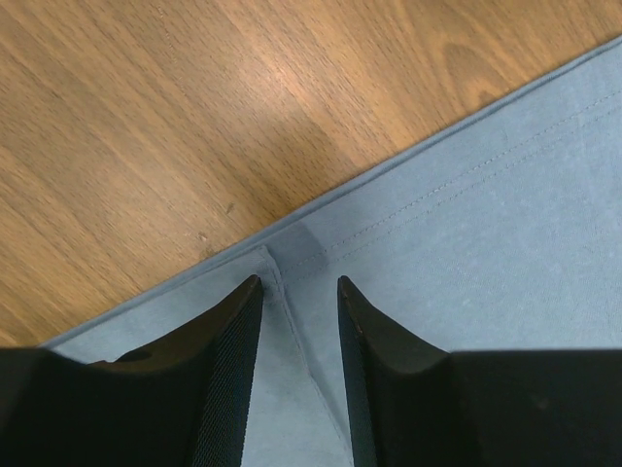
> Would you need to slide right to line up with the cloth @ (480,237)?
yes
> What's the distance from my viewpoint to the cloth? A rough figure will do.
~17 cm
